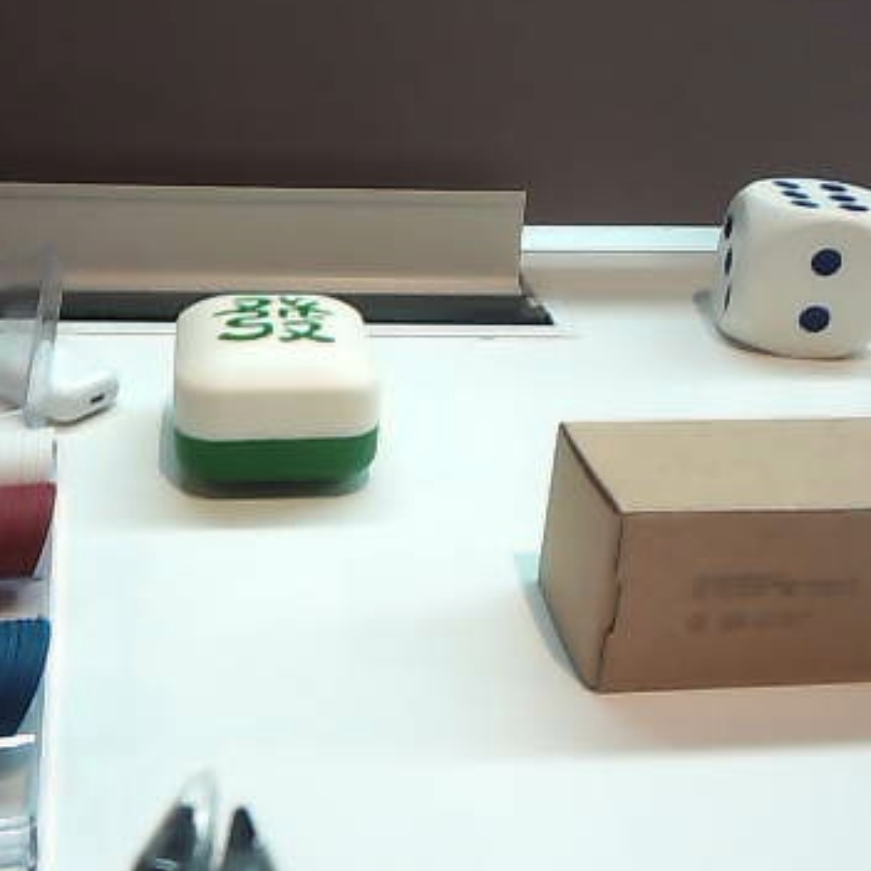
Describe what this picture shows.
A gripper's view of a white surface holding a rounded object styled like a mahjong tile, a brown cardboard box, a large die, a white earbud and a clear container with red and blue items.
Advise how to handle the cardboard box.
Grip it gently by opposite sides so the cardboard isn't crushed.
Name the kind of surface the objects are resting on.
A smooth white tabletop
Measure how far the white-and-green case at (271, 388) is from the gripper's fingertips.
~35.6 centimeters
